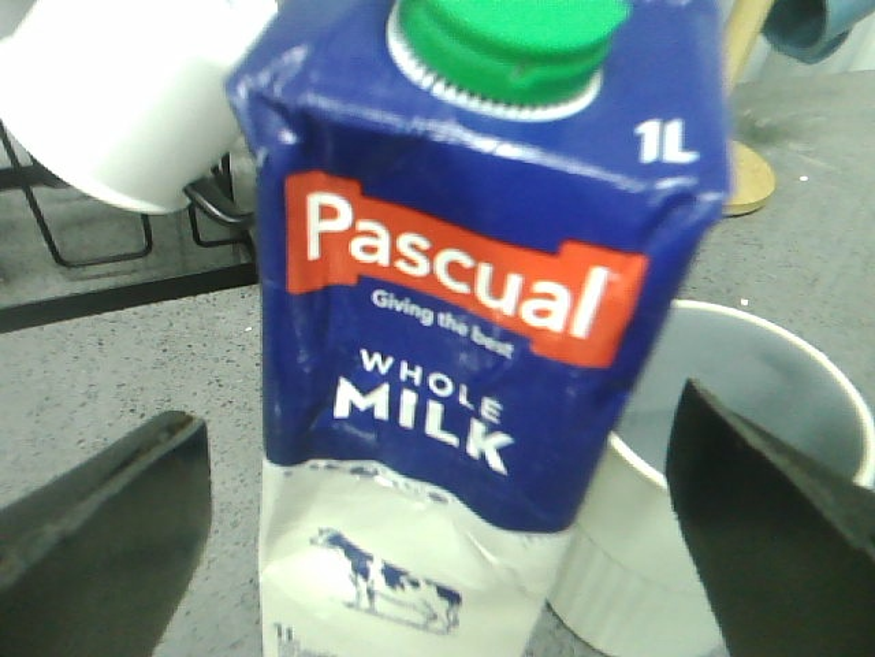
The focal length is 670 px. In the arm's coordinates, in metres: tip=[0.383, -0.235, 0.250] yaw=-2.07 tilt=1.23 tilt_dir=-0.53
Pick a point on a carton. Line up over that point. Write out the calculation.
Carton: pixel (466, 341)
Spot straight below the gripper: (406, 627)
Gap right in the image: about 0.001 m
Gap up in the image: about 0.007 m
Image right, in the arm's axes = (cos(yaw), sin(yaw)) = (cos(-2.07), sin(-2.07)) = (-0.479, -0.878)
Image up, in the arm's axes = (-sin(yaw), cos(yaw)) = (0.878, -0.479)
Move = gap right * image right + gap up * image up = 0.001 * (-0.479, -0.878) + 0.007 * (0.878, -0.479) = (0.006, -0.004) m
New position = tip + move = (0.383, -0.235) + (0.006, -0.004) = (0.389, -0.239) m
Distance to move = sqrt(0.006^2 + (-0.004)^2) = 0.007 m
Lined up before the move (within 0.02 m)? 0.007 < 0.02, so yes
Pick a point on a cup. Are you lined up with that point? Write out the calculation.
Cup: pixel (632, 561)
Spot straight below the gripper: (406, 627)
Gap right in the image: about 0.065 m
Gap up in the image: about 0.032 m
Image right, in the arm's axes = (cos(yaw), sin(yaw)) = (cos(-2.07), sin(-2.07)) = (-0.479, -0.878)
Image up, in the arm's axes = (-sin(yaw), cos(yaw)) = (0.878, -0.479)
Move = gap right * image right + gap up * image up = 0.065 * (-0.479, -0.878) + 0.032 * (0.878, -0.479) = (-0.003, -0.072) m
New position = tip + move = (0.383, -0.235) + (-0.003, -0.072) = (0.380, -0.307) m
Distance to move = sqrt((-0.003)^2 + (-0.072)^2) = 0.072 m
Lined up (within 0.02 m)? 0.072 >= 0.02, so no
